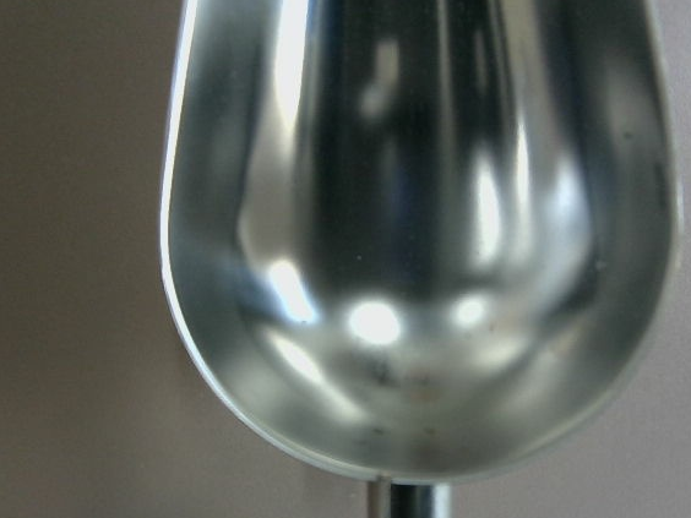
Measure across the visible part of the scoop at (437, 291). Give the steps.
Physical size ≈ 13.2 cm
Endpoints: (167, 291), (662, 291)
Size in the image = 662 - 167 = 495 px
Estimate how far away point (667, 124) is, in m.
0.16
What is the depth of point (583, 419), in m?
0.14
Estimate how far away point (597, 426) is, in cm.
21.4
